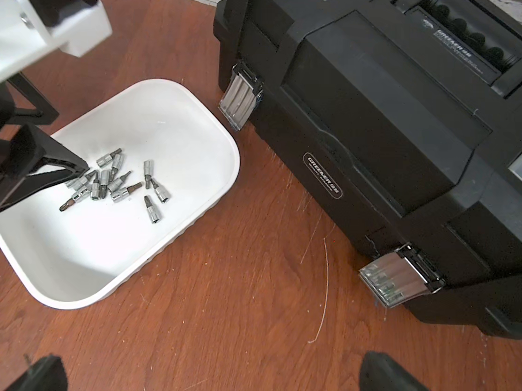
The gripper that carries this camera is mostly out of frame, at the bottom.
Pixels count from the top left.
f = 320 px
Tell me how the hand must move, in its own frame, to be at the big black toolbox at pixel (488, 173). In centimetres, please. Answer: right by 19.4 centimeters; up by 0.0 centimeters; forward by 14.8 centimeters
